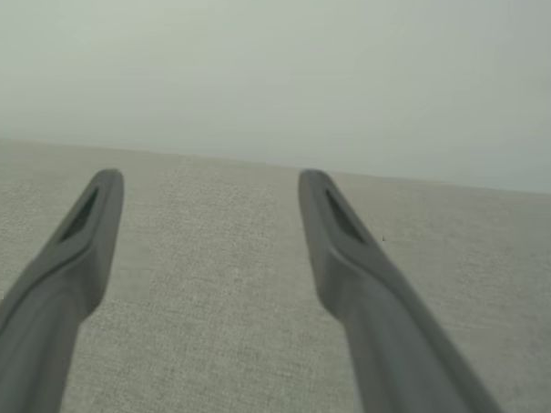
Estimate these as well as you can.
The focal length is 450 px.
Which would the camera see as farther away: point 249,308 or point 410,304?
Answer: Point 249,308.
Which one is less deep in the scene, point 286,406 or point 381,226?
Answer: Point 286,406.
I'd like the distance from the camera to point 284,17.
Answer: 54.4 centimetres.
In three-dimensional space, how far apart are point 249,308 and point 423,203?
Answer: 20.2 centimetres.
